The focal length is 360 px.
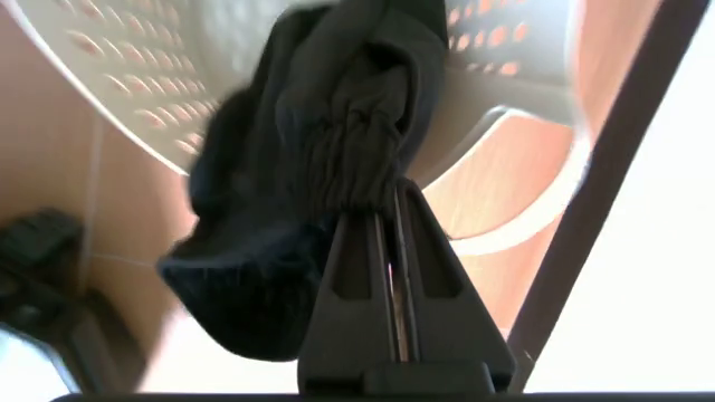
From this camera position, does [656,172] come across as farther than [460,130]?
Yes

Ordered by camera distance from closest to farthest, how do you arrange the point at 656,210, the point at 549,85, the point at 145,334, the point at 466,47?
the point at 549,85 → the point at 466,47 → the point at 656,210 → the point at 145,334

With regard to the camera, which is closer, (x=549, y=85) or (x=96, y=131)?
(x=549, y=85)

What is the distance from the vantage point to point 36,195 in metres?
0.576

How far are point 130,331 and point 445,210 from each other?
610 mm

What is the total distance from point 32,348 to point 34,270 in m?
0.115

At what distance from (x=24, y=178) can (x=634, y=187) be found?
979mm

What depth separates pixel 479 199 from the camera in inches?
26.54

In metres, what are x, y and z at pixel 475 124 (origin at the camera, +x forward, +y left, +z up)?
(0.334, -0.110, 0.070)

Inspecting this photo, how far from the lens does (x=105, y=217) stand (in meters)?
0.598

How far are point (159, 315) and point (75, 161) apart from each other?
0.967ft

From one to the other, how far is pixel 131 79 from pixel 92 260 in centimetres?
45.1

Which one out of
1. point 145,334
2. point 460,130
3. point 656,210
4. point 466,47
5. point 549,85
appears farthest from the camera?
point 145,334

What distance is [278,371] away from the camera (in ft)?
2.274

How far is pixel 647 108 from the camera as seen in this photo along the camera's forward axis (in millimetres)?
601

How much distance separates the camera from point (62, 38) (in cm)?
24.9

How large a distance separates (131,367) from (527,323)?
2.473 feet

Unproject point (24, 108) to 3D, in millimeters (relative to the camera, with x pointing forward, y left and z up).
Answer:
(543, 497, 138)

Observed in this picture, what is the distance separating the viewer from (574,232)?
685 mm

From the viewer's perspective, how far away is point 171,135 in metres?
0.297

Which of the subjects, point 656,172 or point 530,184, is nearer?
point 656,172

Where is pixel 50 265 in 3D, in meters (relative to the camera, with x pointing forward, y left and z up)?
(0.482, 0.406, -0.086)

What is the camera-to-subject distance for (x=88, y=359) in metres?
0.430
